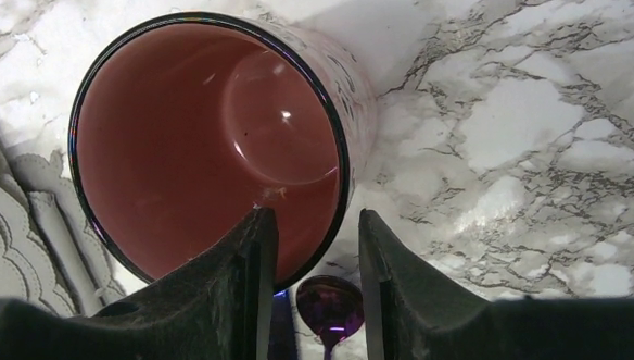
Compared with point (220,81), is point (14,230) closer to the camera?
No.
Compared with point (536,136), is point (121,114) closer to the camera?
Yes.
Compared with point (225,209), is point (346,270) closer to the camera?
No.
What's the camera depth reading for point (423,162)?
24.2 centimetres or so.
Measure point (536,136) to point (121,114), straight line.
Close to 18.7 centimetres.
